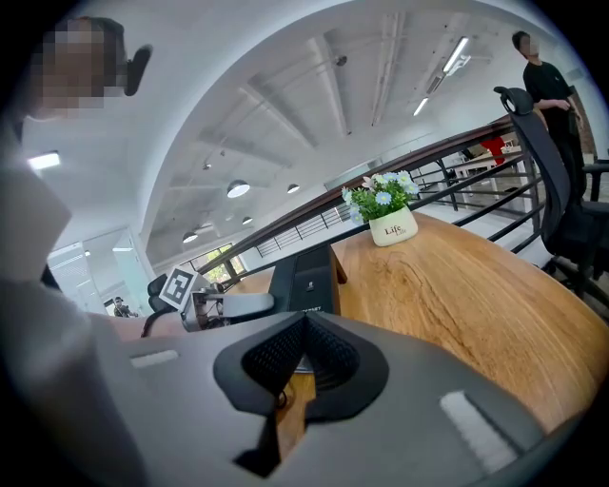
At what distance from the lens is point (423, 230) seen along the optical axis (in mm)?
311

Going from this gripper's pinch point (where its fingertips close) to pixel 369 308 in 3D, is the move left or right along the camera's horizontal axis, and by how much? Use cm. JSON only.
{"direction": "right", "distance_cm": 9.9}

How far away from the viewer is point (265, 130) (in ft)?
10.30

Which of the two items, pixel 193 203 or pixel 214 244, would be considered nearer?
pixel 193 203

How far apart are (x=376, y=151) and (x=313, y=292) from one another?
21.800ft

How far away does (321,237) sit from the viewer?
559.5cm

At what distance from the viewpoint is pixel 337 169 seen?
5.59m

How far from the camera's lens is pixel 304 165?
5340mm

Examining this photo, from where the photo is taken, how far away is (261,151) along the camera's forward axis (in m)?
3.86

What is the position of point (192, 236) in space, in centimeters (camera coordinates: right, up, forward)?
(-380.2, 16.4, 404.1)

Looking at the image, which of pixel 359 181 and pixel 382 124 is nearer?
pixel 359 181

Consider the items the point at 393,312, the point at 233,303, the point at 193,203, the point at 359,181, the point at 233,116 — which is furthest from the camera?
the point at 193,203

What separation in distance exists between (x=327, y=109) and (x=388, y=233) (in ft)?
15.30

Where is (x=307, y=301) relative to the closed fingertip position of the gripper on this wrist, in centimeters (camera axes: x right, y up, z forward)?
(0.7, -3.0, 8.1)

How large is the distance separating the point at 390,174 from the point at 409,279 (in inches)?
9.05

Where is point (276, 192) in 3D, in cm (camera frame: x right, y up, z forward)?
(-132.5, 207.3, 588.5)

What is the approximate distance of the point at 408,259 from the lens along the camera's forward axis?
24.8 centimetres

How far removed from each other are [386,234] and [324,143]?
226.38 inches

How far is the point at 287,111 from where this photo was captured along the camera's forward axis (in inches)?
111.13

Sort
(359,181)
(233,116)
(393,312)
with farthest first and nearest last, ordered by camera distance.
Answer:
(233,116) > (359,181) > (393,312)

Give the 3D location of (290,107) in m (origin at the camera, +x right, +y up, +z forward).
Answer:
(-0.403, 3.201, 2.688)

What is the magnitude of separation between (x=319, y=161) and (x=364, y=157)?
1901mm

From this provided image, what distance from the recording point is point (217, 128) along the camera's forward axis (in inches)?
88.72

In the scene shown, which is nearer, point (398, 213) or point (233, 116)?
point (398, 213)

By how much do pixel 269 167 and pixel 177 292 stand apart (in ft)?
18.24

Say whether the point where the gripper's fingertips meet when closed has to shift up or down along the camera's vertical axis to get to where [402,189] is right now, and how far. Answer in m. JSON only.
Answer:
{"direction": "up", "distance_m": 0.170}

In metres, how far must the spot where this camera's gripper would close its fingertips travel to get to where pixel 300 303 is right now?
0.09
